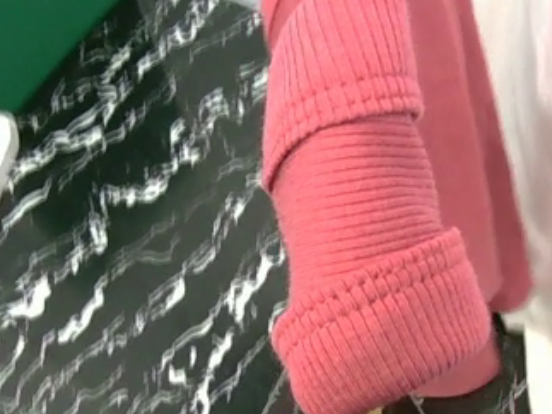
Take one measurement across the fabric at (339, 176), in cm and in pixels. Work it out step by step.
Physical size ≈ 5.8 cm
Opposite edges: (295, 10), (399, 397)
Size in pixels = sqrt((399 - 295)^2 + (397 - 10)^2) = 401 px
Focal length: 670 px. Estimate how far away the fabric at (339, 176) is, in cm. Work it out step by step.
Depth = focal length * physical size / size in pixels = 670 * 5.8 / 401 = 9.7 cm
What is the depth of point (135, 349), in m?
0.56
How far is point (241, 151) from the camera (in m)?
0.66
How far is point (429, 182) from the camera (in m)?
0.10
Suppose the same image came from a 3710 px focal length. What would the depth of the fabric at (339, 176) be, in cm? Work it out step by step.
Depth = focal length * physical size / size in pixels = 3710 * 5.8 / 401 = 53.7 cm
